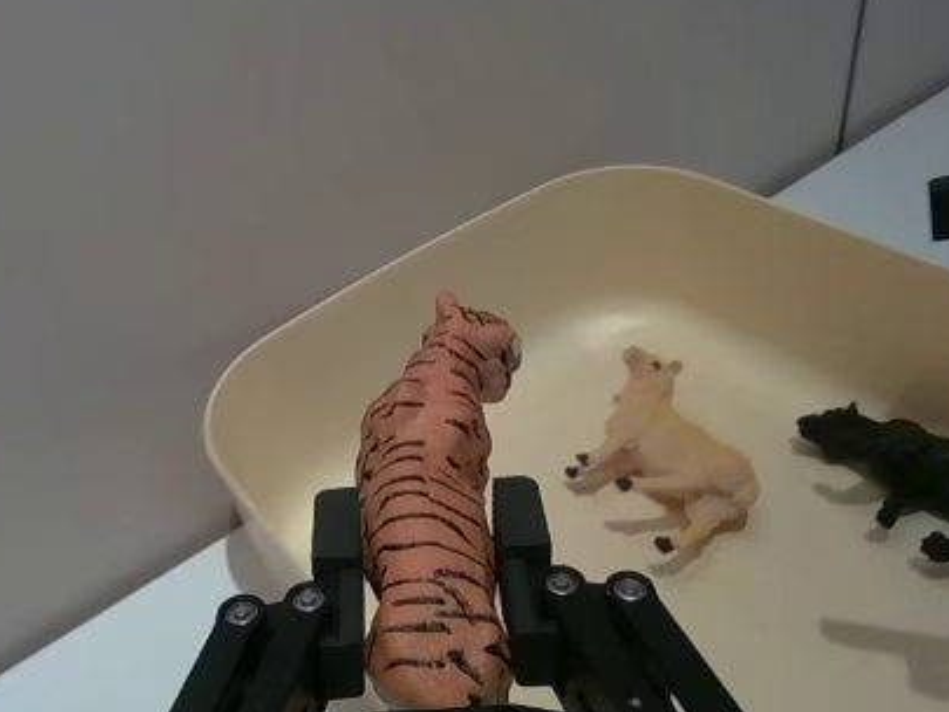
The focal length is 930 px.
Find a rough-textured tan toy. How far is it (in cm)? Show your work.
Location: (657, 453)
Edge pixels: (611, 416), (746, 509)
Apparent size = sqrt((746 - 611)^2 + (509 - 416)^2) = 164 px
Actual size: about 6.1 cm
Depth = focal length * actual size / apparent size = 930 * 6.1 / 164 = 34.6 cm
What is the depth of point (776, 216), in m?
0.376
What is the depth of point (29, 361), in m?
0.300
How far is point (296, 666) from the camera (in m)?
0.143
